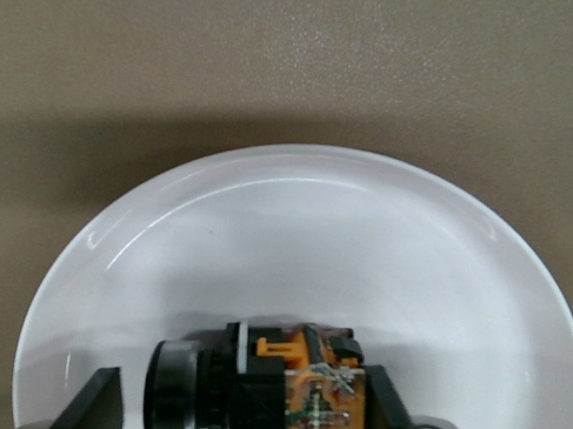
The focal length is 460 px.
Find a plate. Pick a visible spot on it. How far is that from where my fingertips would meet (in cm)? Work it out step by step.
Where the fingertips would meet: pixel (240, 378), depth ≈ 16.4 cm
Plate: pixel (274, 234), depth ≈ 14.8 cm
Forward = object depth - fingertip depth = 14.8 - 16.4 = -1.6 cm
Right of the fingertips ≈ 1.2 cm
Down from the fingertips ≈ -5.3 cm
Distance = sqrt(forward^2 + right^2 + down^2) = sqrt((-1.6)^2 + 1.2^2 + (-5.3)^2) = 5.7 cm
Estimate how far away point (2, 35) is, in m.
0.14
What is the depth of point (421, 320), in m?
0.15
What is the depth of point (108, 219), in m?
0.14
